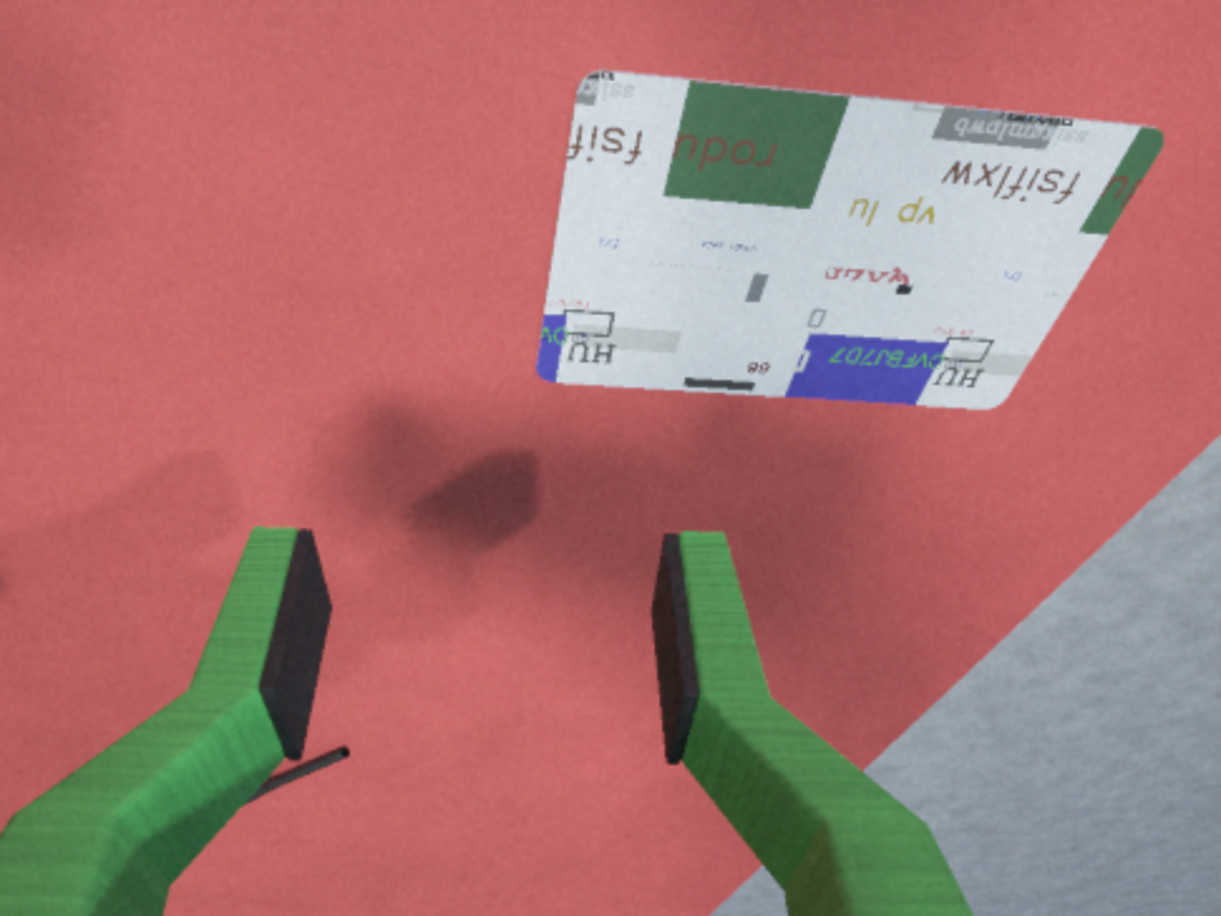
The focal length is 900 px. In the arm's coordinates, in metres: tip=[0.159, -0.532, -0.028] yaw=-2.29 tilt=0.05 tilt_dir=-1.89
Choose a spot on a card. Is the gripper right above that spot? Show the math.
Card: pixel (821, 240)
Spot straight below the gripper: (489, 399)
Offset right in the picture ≈ 0.052 m
Offset up in the picture ≈ 0.033 m
Picture right, in the arm's axes = (cos(yaw), sin(yaw)) = (cos(-2.29), sin(-2.29)) = (-0.659, -0.752)
Picture up, in the arm's axes = (-sin(yaw), cos(yaw)) = (0.752, -0.659)
Move = offset right × picture right + offset up × picture up = 0.052 × (-0.659, -0.752) + 0.033 × (0.752, -0.659) = (-0.009, -0.061) m
Goal = tip + move = (0.159, -0.532) + (-0.009, -0.061) = (0.150, -0.593) m
Length of the move = √((-0.009)² + (-0.061)²) = 0.062 m
Lined up (within 0.02 m)? 0.062 ≥ 0.02, so no
